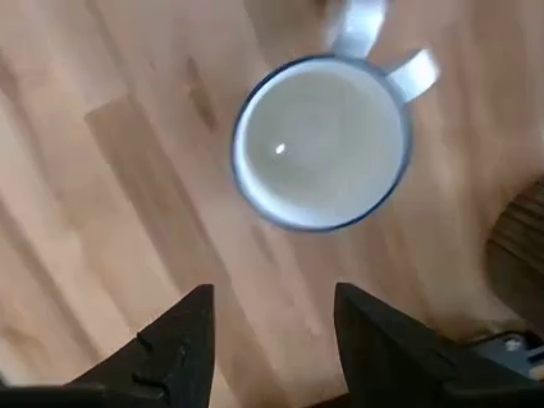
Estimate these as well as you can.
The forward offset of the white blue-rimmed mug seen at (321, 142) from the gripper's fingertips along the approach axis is 20.8 cm.
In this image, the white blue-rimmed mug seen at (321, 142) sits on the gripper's right.
